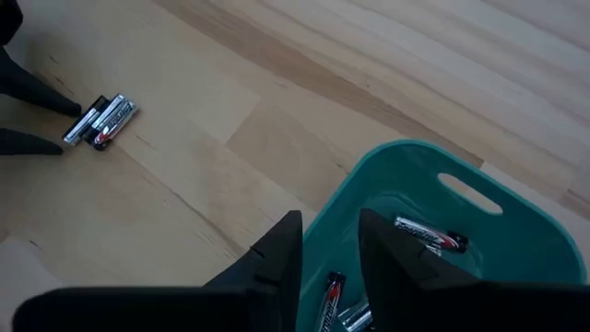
If the teal bin seen at 523,250 stays put, does the battery seen at 72,136 need a nudge closer to the camera or farther from the camera to meet it?
1: farther 2: closer
2
Across the image, toward the teal bin seen at 523,250, which way does the battery seen at 72,136 need to go? Left or right?
1: left 2: right
2
Down or up in the image: which way moves the gripper away from the teal bin seen at 523,250?
1: up 2: down
1
If the robot picked up the battery seen at 72,136 and carried it over to the teal bin seen at 523,250, would it move up or down in the image?
1: down 2: up
1
